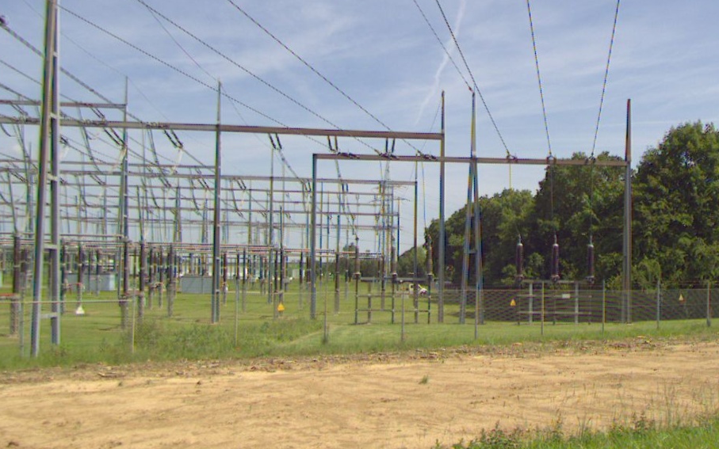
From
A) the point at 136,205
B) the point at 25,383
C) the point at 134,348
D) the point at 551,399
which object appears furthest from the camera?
the point at 136,205

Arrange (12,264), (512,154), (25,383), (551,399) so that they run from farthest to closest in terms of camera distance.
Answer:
1. (12,264)
2. (512,154)
3. (25,383)
4. (551,399)

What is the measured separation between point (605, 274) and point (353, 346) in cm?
3303

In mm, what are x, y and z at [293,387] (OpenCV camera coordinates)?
(-1150, 2786, 13873)

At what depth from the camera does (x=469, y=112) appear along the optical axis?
44381 millimetres

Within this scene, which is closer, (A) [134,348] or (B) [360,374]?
(B) [360,374]

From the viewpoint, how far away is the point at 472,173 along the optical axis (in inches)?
1743

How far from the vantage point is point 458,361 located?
18235mm

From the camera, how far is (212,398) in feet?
41.3

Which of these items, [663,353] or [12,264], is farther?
[12,264]

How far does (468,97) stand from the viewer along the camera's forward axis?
146ft

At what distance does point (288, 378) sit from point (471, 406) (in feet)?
17.9

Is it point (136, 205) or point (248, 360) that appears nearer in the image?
point (248, 360)

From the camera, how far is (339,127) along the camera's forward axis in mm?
63254

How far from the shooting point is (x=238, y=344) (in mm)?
22449

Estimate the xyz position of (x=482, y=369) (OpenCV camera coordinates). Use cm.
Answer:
(262, 297, 1636)

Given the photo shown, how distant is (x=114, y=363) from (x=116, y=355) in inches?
49.7

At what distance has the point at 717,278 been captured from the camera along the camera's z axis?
47.9m

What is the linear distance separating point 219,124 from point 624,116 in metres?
32.9

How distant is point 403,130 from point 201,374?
4804 cm

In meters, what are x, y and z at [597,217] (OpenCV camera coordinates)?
(17.21, -0.47, 55.32)

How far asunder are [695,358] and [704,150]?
1458 inches

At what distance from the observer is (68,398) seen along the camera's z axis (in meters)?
13.1
